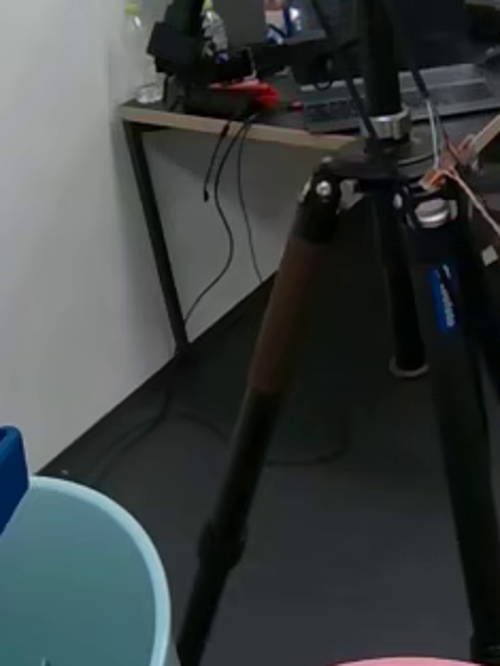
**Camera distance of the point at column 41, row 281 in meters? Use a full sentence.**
In camera coordinates, the point at column 41, row 281 has a depth of 1.77 metres.

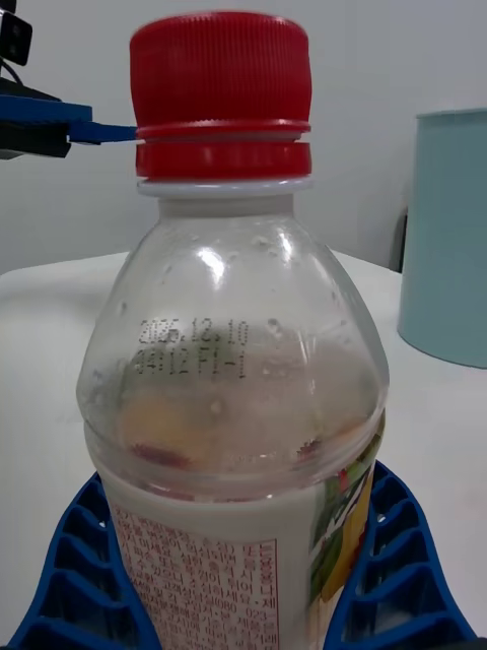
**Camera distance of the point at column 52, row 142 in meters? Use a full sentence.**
In camera coordinates, the point at column 52, row 142 has a depth of 0.46 metres.

